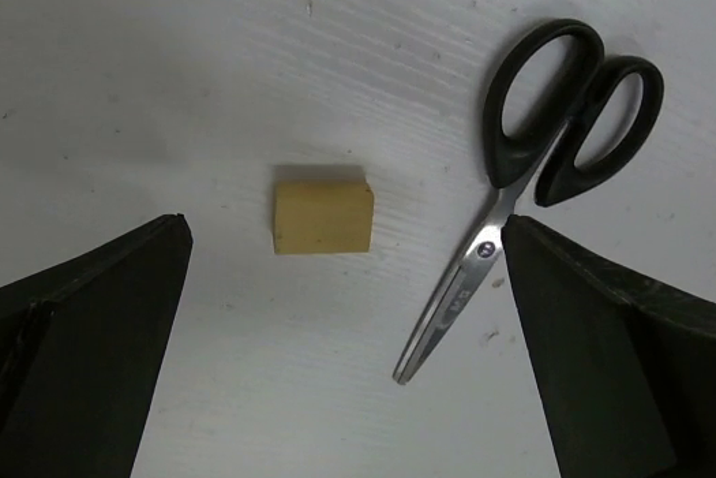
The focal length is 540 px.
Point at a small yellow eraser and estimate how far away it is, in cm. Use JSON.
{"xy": [322, 212], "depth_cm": 17.2}
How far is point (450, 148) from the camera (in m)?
0.185
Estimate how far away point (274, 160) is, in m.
0.173
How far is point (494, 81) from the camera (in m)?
0.175
